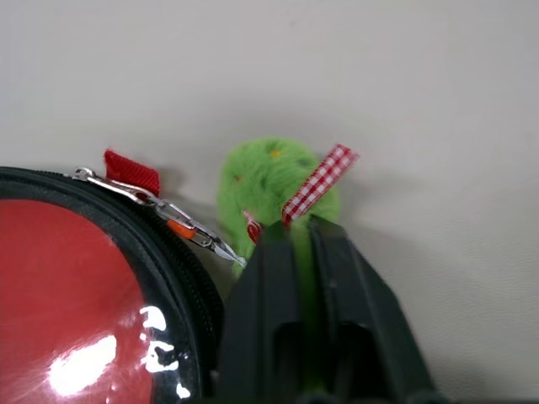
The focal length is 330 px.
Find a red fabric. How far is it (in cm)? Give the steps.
Position in the image: (124, 170)
Endpoints: (104, 161), (159, 186)
Apparent size = √((159 − 104)² + (186 − 161)²) = 60 px
Physical size ≈ 2.3 cm
Distance = focal length × physical size ÷ apparent size = 330 × 2.3 ÷ 60 = 12.6 cm
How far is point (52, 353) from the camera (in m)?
0.108
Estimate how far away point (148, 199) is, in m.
0.114
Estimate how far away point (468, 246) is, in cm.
10.1
